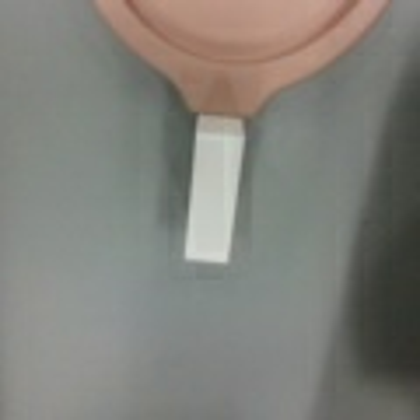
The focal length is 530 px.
The handle is approximately 19 mm in width.
A ruler laid along the handle would read about 61 mm.
The depth of the handle is 216 mm.
The photo places the pan at a depth of 224 mm.
